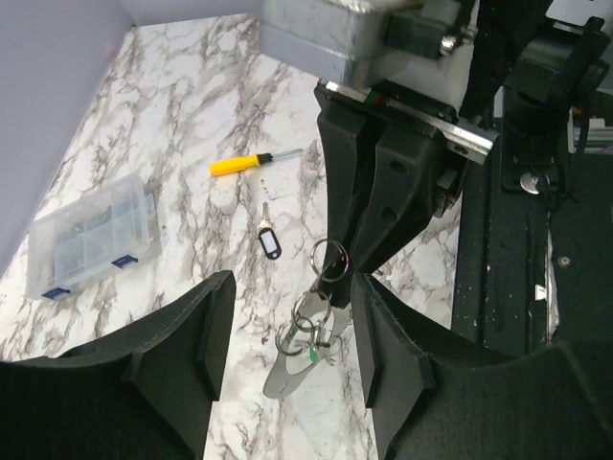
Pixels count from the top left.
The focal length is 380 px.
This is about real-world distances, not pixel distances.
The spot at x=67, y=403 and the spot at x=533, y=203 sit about 18.9 inches from each other.
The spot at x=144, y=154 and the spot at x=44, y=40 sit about 11.2 inches from each other.
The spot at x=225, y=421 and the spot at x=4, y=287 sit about 18.3 inches from each other.
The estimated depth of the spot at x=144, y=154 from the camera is 25.3 inches.
